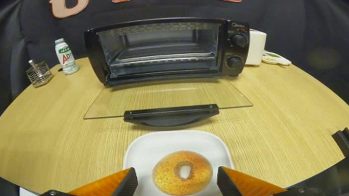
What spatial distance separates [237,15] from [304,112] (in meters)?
0.78

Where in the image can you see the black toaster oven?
(166, 51)

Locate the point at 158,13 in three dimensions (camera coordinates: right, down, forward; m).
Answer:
(-0.093, -0.552, 0.785)

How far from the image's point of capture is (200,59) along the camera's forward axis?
40.0cm

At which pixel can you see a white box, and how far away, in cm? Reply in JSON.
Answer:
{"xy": [256, 47], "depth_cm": 46.9}

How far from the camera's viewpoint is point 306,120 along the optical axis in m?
0.28

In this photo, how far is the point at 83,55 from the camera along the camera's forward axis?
36.35 inches

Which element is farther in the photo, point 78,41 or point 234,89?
point 78,41

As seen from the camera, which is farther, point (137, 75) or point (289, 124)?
point (137, 75)

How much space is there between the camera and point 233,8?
750mm

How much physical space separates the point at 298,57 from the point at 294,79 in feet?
2.48

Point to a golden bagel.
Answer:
(182, 172)

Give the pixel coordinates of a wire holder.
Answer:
(39, 73)

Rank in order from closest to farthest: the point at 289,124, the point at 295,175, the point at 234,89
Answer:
1. the point at 295,175
2. the point at 289,124
3. the point at 234,89

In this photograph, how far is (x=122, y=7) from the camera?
731 millimetres

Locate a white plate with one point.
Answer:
[153, 146]

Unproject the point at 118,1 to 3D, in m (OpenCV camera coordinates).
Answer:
(-0.315, -0.638, 0.704)

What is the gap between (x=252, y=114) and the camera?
306mm

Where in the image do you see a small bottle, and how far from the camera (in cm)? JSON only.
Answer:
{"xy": [66, 56], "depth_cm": 53.0}

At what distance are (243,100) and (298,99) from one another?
7.11 inches

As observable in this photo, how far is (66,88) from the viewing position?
1.532 feet

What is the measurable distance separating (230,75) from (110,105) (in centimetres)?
33.8

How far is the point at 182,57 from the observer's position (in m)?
0.40
